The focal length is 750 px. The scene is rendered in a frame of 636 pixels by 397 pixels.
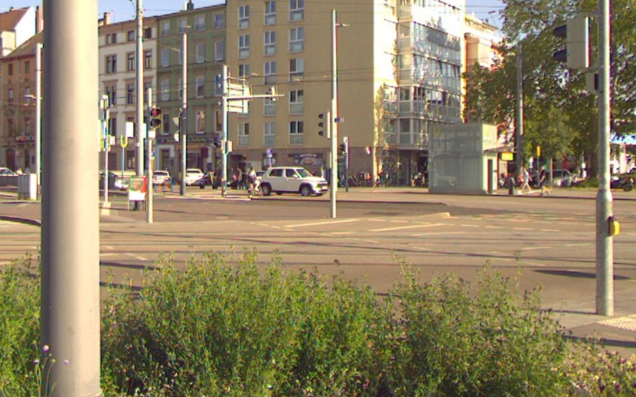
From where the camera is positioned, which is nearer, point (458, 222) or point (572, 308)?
point (572, 308)

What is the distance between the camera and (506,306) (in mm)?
8906

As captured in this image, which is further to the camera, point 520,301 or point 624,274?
point 624,274

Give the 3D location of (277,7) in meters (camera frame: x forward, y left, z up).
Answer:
(68.79, 3.76, 16.86)

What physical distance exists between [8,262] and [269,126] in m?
66.0

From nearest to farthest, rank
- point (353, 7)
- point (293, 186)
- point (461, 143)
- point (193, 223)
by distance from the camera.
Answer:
point (193, 223), point (293, 186), point (461, 143), point (353, 7)

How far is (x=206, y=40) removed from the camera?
73.2m

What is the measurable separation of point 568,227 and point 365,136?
4562 cm

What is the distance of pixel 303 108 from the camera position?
67.8 metres

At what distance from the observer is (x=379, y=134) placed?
6629cm

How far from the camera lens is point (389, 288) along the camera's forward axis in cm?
1000

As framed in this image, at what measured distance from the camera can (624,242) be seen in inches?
640

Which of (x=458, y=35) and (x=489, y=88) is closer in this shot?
(x=489, y=88)

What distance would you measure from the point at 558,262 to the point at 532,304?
3829 mm

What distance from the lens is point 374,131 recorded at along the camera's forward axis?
65.4 m

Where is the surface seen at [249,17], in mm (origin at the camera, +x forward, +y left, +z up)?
(70382, 6479, 16324)

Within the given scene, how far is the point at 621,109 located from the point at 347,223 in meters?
53.8

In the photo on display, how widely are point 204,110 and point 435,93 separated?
2193cm

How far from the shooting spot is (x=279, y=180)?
42.1 meters

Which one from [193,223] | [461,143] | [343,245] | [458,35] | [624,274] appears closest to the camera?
[624,274]

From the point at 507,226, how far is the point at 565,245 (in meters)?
4.38

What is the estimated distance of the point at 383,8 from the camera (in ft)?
218

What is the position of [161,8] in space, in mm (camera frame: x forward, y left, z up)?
(74895, 15948, 18643)
